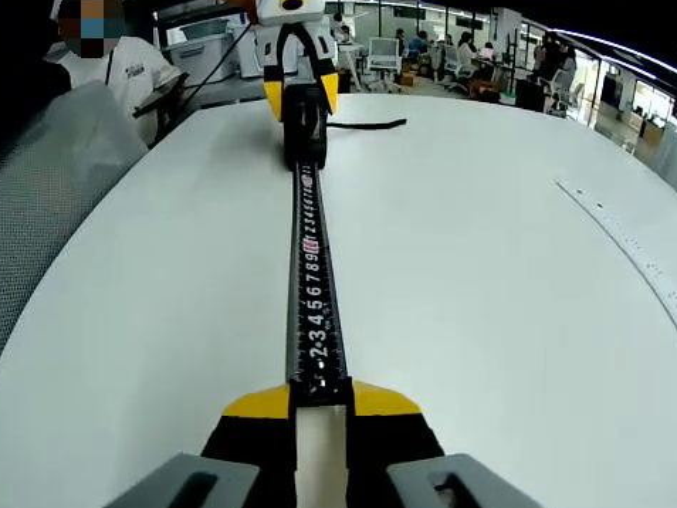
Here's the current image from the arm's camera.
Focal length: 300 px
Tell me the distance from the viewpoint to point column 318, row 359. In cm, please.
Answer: approximately 13.4 cm
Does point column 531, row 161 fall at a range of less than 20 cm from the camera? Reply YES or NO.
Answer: NO
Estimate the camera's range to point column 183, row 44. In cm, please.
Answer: approximately 96.3 cm
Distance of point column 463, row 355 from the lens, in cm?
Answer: approximately 14.6 cm
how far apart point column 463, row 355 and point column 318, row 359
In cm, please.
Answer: approximately 7.8 cm
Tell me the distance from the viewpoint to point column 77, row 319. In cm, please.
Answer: approximately 15.0 cm
